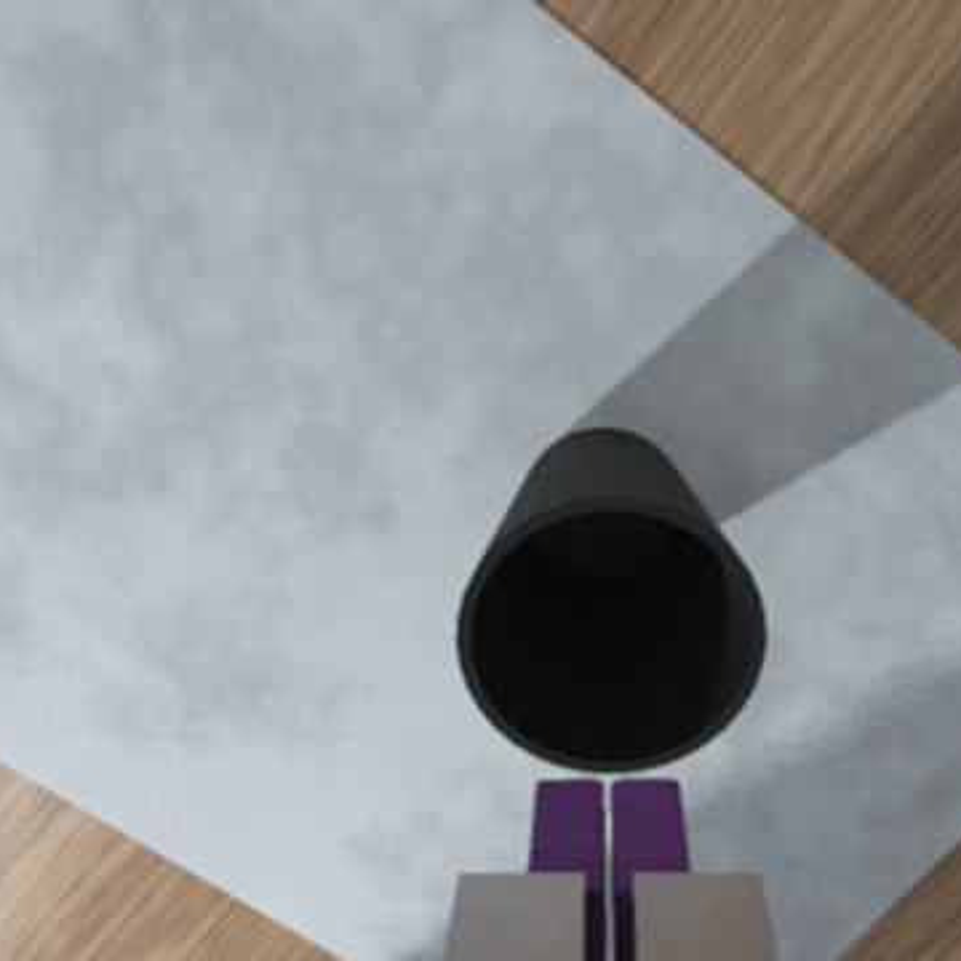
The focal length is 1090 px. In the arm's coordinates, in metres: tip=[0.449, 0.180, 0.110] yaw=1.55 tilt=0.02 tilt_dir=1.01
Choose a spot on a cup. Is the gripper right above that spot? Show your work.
Cup: at (609, 612)
Spot straight below the gripper: (595, 513)
Gap right in the image ≈ 0.003 m
Gap up in the image ≈ -0.022 m
Image right, in the arm's axes = (cos(yaw), sin(yaw)) = (cos(1.55), sin(1.55)) = (0.021, 1.000)
Image up, in the arm's axes = (-sin(yaw), cos(yaw)) = (-1.000, 0.021)
Move = gap right × image right + gap up × image up = 0.003 × (0.021, 1.000) + (-0.022) × (-1.000, 0.021) = (0.022, 0.003) m
Goal = tip + move = (0.449, 0.180) + (0.022, 0.003) = (0.471, 0.183) m
Distance to move = √(0.022² + 0.003²) = 0.022 m
Lined up (within 0.02 m)? 0.022 ≥ 0.02, so no
